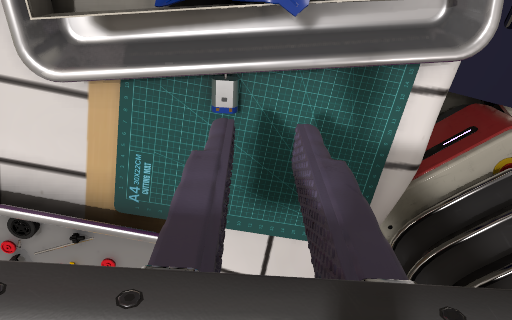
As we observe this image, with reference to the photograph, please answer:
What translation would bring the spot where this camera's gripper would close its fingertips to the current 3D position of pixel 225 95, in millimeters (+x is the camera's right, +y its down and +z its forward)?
(-26, -38, 82)

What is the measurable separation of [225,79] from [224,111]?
23 millimetres

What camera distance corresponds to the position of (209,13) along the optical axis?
0.280 metres

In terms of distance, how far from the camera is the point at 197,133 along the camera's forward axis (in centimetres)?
31.8

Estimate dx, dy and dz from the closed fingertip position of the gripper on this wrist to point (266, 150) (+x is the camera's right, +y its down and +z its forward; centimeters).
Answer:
(0.4, 0.1, 11.7)

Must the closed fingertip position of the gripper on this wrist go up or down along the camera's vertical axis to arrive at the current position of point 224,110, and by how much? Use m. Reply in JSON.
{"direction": "up", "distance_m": 0.028}

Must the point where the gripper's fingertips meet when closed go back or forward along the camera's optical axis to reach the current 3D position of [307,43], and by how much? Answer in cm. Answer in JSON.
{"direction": "forward", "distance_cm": 6.6}

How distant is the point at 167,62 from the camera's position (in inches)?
10.43

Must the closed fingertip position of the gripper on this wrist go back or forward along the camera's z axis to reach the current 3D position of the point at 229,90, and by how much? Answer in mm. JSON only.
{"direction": "forward", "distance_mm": 81}

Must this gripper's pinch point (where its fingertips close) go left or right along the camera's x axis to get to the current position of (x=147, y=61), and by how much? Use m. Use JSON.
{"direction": "left", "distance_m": 0.077}

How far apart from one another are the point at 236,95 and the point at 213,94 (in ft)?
0.056

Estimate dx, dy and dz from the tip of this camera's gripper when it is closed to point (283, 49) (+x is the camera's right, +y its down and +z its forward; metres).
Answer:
(0.015, -0.066, 0.062)

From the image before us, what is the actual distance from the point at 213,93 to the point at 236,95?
1.7 cm

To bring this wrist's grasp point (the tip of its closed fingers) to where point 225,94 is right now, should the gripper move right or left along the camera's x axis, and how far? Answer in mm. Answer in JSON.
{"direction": "left", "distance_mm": 26}

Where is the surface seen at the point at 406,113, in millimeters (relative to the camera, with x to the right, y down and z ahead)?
(120, -37, 317)

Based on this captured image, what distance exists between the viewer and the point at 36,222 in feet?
1.128

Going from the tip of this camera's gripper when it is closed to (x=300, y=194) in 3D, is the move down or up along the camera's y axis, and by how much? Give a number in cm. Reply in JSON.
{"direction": "down", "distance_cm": 2.4}

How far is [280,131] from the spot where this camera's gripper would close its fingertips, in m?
0.112

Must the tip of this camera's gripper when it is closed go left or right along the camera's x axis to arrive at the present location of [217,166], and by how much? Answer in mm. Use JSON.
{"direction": "left", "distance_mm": 18}

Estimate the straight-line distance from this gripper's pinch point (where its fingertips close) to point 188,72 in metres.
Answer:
0.090
